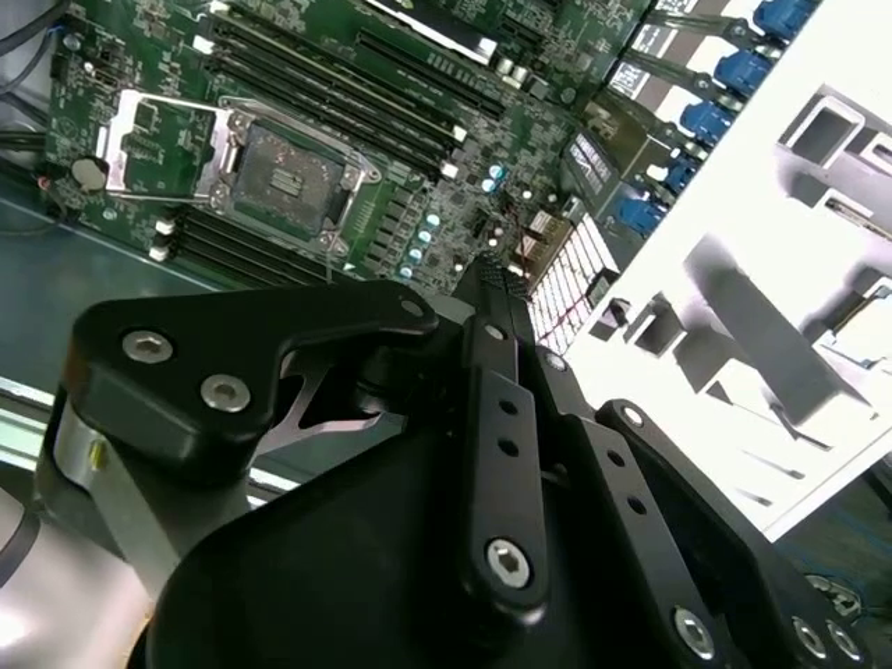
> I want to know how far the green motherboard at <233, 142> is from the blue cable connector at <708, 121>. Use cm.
25.8
